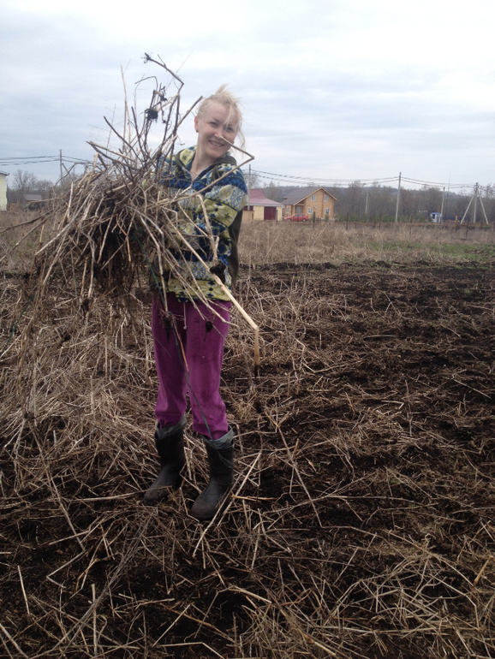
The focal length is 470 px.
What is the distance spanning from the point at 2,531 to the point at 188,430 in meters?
1.12

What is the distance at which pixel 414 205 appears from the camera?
167ft

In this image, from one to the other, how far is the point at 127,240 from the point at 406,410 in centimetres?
231

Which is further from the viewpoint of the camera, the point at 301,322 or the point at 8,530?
the point at 301,322

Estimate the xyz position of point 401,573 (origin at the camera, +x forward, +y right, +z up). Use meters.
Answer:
(1.86, 0.60, -0.96)

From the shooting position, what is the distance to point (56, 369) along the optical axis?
3119 millimetres

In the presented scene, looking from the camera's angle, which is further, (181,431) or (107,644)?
(181,431)

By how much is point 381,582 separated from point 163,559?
0.85 m

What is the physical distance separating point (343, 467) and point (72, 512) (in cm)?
137

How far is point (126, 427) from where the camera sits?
2.77 metres

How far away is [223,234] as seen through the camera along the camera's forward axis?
1.83 m

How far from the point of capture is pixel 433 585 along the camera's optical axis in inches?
70.0

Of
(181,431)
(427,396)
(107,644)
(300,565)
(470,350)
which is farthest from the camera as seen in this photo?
(470,350)

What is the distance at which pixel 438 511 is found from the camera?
219cm

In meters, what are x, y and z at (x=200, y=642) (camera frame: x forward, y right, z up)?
(1.53, -0.15, -1.01)

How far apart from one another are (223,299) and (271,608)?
113 cm

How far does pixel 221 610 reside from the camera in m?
1.65

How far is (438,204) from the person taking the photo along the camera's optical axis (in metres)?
50.5

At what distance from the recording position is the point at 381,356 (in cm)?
416

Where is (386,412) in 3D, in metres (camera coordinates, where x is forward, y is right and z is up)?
(3.11, 0.92, -0.55)

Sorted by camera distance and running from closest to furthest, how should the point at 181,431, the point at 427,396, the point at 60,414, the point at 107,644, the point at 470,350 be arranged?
the point at 107,644, the point at 181,431, the point at 60,414, the point at 427,396, the point at 470,350

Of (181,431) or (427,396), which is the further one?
(427,396)

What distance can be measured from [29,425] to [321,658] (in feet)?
6.40
